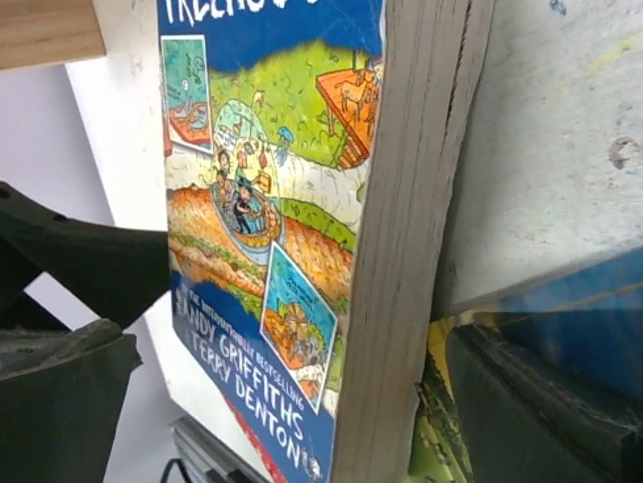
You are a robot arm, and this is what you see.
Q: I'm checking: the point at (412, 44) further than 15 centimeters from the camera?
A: No.
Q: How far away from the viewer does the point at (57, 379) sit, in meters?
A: 0.103 meters.
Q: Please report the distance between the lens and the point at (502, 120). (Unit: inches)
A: 5.3 inches.
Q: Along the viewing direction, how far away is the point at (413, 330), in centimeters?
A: 15.9 centimeters.
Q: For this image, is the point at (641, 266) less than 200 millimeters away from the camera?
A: Yes.
